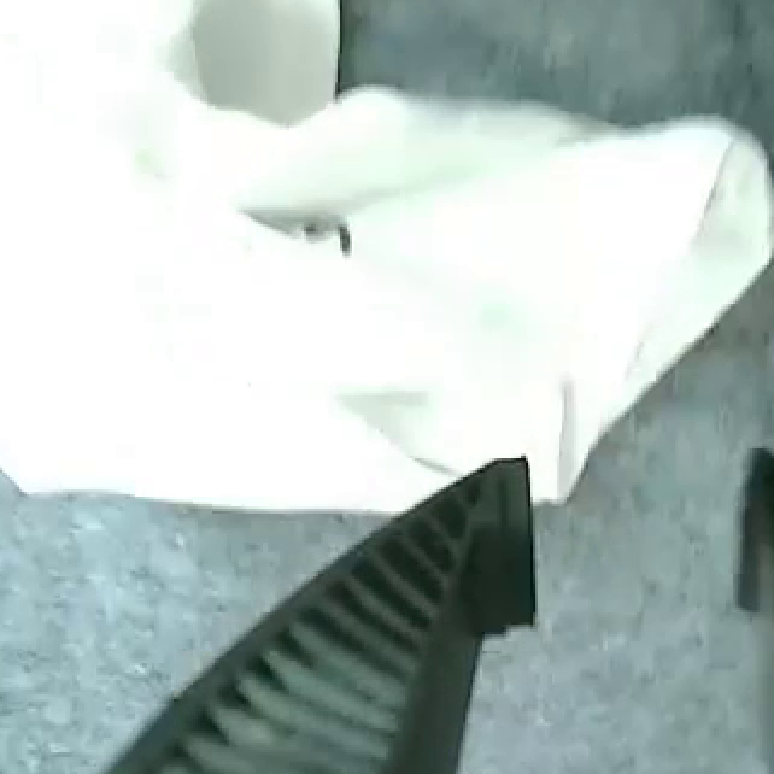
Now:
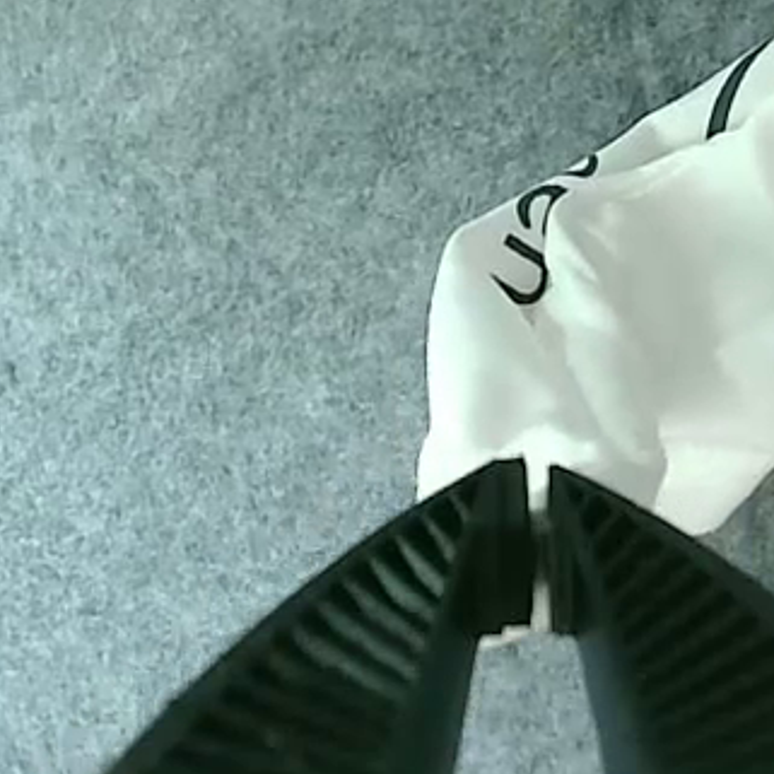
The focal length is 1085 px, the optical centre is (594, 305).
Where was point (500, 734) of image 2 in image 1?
hidden
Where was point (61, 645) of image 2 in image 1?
out of view
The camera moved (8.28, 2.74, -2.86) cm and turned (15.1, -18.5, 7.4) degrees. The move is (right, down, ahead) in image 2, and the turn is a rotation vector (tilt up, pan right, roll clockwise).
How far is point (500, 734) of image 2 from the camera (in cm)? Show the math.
Same point in image 1: hidden, so can't triangulate
Estimated depth ≈ 25.8 cm
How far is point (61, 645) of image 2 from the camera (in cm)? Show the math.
Same point in image 1: out of view, so can't triangulate
Estimated depth ≈ 32.8 cm
